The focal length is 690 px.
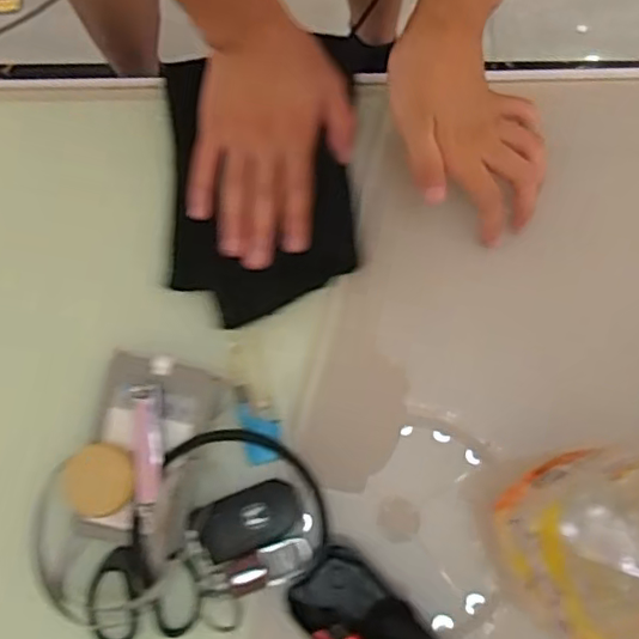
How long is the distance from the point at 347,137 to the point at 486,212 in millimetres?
109

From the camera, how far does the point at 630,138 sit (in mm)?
1416

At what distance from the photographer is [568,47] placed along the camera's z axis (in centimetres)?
105.0

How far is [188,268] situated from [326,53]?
17.2 centimetres

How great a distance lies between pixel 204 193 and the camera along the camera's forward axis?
46.0cm

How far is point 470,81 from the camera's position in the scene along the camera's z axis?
1.317 feet

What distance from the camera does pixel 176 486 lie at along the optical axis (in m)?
0.412

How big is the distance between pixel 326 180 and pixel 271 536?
0.742 ft

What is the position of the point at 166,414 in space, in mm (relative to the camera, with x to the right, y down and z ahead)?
(-90, 57, 421)

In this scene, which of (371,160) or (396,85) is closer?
(396,85)

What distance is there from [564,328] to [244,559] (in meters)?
1.246

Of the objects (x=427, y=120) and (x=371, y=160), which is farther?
(x=371, y=160)

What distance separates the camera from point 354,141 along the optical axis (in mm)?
466

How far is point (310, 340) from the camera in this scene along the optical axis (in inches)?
17.59

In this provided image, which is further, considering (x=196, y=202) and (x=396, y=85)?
(x=196, y=202)

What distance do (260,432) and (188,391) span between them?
50mm

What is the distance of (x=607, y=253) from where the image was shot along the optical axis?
1453 millimetres

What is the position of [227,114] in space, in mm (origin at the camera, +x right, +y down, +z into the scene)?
(-58, -135, 451)

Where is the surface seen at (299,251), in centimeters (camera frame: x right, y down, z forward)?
(-1.1, -4.4, 44.5)

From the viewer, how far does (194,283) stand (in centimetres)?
44.7

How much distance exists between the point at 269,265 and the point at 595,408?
1.179 m
